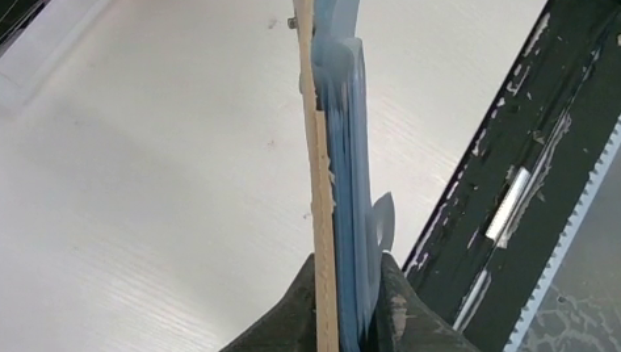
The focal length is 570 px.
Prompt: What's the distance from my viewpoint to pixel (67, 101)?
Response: about 41.5 cm

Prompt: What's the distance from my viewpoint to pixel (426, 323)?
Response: about 9.3 cm

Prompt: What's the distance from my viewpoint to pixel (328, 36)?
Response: about 10.4 cm

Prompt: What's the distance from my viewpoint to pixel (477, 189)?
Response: about 47.7 cm

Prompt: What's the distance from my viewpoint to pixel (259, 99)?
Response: about 44.2 cm

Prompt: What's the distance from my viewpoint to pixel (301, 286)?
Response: about 11.4 cm

